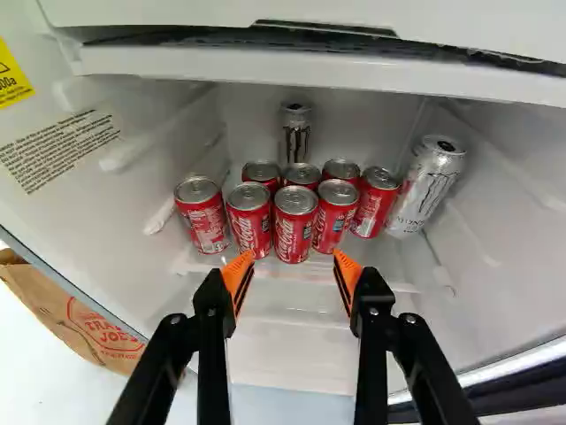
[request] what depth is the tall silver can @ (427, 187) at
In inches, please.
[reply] about 11.0 inches
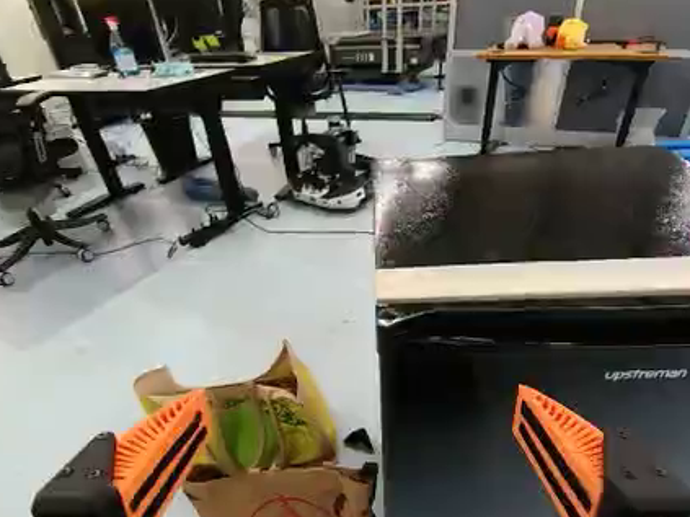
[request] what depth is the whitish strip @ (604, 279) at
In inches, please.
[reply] about 13.0 inches
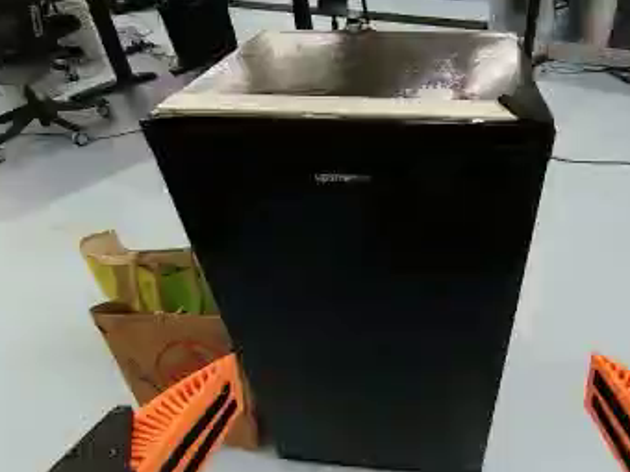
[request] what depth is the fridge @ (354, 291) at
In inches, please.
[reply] about 24.3 inches
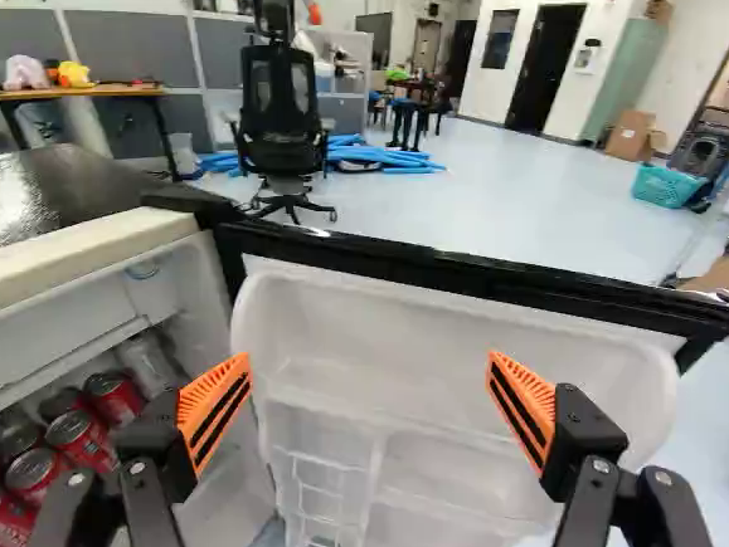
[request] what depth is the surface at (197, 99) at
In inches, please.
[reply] about 104.3 inches
